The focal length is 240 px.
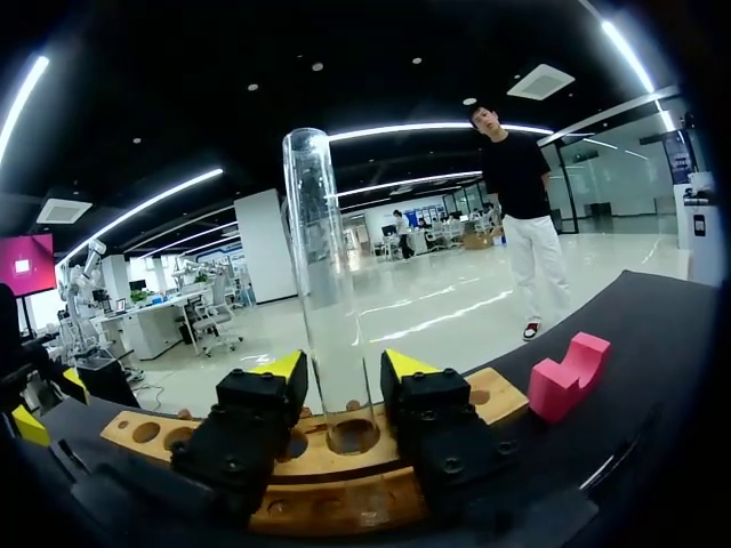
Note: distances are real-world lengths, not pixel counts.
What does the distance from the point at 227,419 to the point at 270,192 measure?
5.27 m

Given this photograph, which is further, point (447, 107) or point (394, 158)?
point (394, 158)

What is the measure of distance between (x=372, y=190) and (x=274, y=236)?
2467 mm

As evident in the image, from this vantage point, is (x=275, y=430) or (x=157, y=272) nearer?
(x=275, y=430)

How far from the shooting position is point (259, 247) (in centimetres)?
482.5

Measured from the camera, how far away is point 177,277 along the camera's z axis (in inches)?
145.62

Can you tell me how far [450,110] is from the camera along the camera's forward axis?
10.289 ft

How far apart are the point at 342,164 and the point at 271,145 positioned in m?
1.79

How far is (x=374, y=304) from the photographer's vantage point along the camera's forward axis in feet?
10.66

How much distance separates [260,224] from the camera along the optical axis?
4804 mm

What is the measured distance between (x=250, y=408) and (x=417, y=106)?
3.98m

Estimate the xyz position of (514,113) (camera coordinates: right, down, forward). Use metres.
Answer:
(3.098, -2.886, 3.088)

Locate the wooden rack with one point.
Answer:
[377,485]

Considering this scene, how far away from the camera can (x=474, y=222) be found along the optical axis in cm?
541.8

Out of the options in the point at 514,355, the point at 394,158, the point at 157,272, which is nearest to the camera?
the point at 514,355

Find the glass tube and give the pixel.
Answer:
(326, 285)

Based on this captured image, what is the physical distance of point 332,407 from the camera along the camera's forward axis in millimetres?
92

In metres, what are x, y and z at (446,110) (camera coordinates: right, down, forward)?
(1.564, -2.561, 3.142)

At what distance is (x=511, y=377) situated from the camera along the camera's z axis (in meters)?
0.18
